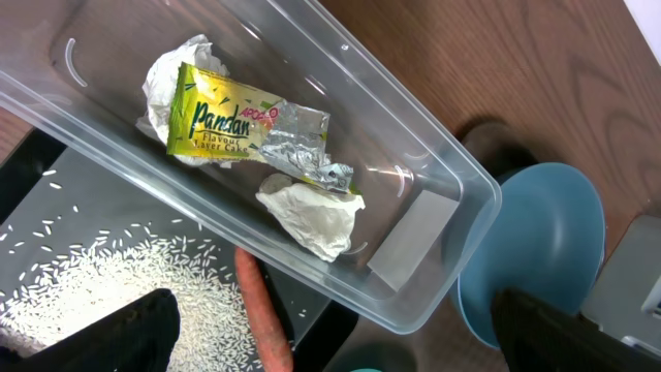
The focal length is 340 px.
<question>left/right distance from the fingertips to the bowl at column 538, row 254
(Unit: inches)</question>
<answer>The lateral move that lines the hand up with the bowl at column 538, row 254 is 9.9 inches to the right.</answer>
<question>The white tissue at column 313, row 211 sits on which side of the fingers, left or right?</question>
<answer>Relative to the end effector, the white tissue at column 313, row 211 falls on the left.</answer>
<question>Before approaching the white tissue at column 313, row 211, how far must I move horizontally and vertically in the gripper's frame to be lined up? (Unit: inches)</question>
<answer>To line the gripper up with the white tissue at column 313, row 211 in its own frame, it should move 0.6 inches to the left and 2.4 inches down.</answer>
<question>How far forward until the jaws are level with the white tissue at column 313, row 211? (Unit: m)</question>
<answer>Moving straight along its axis, the tool tip reaches the level of the white tissue at column 313, row 211 after 0.156 metres.</answer>
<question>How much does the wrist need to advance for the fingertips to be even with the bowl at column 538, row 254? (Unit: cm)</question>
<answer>Depth-wise, along the approach, the bowl at column 538, row 254 lies in front of the fingers by 25.7 centimetres.</answer>
